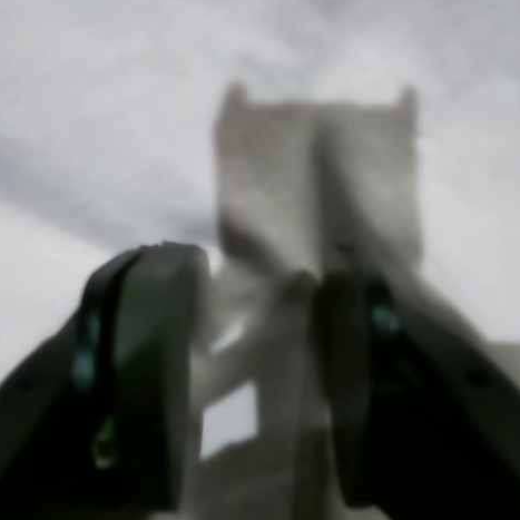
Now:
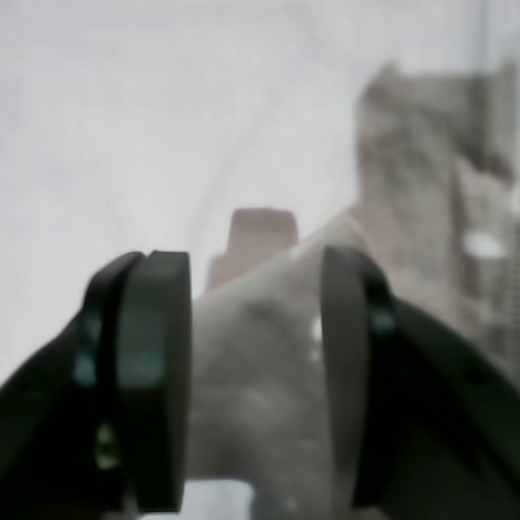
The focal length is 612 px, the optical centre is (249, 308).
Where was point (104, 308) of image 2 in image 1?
on the gripper
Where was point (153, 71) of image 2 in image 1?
out of view
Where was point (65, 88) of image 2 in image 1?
out of view
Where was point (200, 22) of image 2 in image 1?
out of view
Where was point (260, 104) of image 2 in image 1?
out of view
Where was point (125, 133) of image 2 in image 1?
out of view
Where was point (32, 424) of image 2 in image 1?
on the gripper
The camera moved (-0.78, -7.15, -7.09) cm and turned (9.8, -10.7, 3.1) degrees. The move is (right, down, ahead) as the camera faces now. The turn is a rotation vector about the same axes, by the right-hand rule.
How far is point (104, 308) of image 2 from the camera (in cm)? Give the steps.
Match in image 1: it moves with the camera, so can't triangulate
Depth ~ 9.1 cm
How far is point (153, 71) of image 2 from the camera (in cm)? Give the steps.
Match in image 1: out of view, so can't triangulate
Depth ~ 19.3 cm
